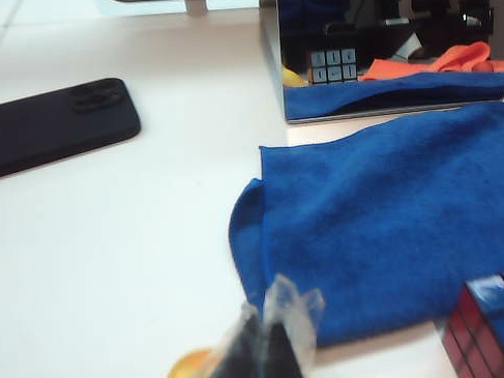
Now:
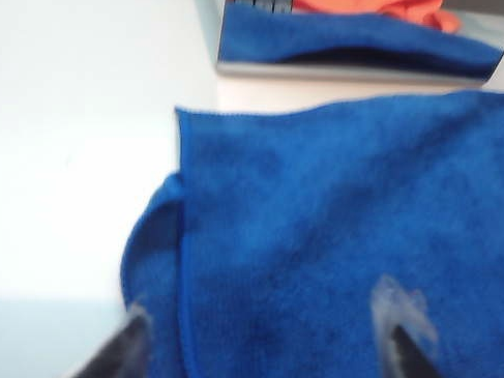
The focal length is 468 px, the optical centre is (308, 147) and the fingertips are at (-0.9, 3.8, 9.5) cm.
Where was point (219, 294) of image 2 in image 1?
[284, 240]
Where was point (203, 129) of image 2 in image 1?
[275, 155]
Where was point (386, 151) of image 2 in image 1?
[400, 150]
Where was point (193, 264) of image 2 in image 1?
[268, 226]
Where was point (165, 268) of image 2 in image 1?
[254, 233]
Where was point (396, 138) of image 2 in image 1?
[409, 141]
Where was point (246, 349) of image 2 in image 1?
[303, 271]
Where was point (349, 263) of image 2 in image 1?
[376, 223]
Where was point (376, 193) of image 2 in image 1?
[395, 179]
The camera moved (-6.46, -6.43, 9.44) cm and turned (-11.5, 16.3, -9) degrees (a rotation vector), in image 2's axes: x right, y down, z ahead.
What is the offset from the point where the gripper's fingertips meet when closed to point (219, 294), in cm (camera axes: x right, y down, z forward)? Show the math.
In image 1: (284, 240)
Lens distortion: small
Without the rotation = (284, 240) rotated by (11.5, -16.3, 9) degrees = (139, 131)
Disparity in y = 131 - 294 = -163 px
Pixels from centre = 131 - 147 = -16 px
Depth = (focal length · move down - pixels from centre · move ahead) / disparity = (468 · (-6.43) - (-16) · 9.44) / (-163) = (-3009.24 - (-151.04)) / (-163) = -2858.2 / (-163) = 17.5 cm
Right of the camera = (x - centre x) · depth / focal length = (219 - 308) · 17.5 / 468 = -3.3 cm
Down from the camera = (y - centre y) · depth / focal length = (294 - 147) · 17.5 / 468 = 5.5 cm
From the fingertips = (right, down, depth) - fingertips = (-3.3, 5.5, 17.5) - (-0.9, 3.8, 9.5) = (-2.4, 1.7, 8.0) cm
Is that point where the fingertips would close? no
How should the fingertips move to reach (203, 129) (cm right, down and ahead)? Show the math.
In image 1: (275, 155)
Lens distortion: small
Without the rotation = (275, 155) rotated by (11.5, -16.3, 9) degrees = (140, 40)
Disparity in y = 40 - 129 = -89 px
Pixels from centre = 40 - 147 = -107 px
Depth = (focal length · move down - pixels from centre · move ahead) / disparity = (468 · (-6.43) - (-107) · 9.44) / (-89) = (-3009.24 - (-1010.08)) / (-89) = -1999.16 / (-89) = 22.5 cm
Right of the camera = (x - centre x) · depth / focal length = (203 - 308) · 22.5 / 468 = -5.0 cm
Down from the camera = (y - centre y) · depth / focal length = (129 - 147) · 22.5 / 468 = -0.9 cm
From the fingertips = (right, down, depth) - fingertips = (-5.0, -0.9, 22.5) - (-0.9, 3.8, 9.5) = (-4.1, -4.7, 13.0) cm
Is that point where the fingertips would close? no
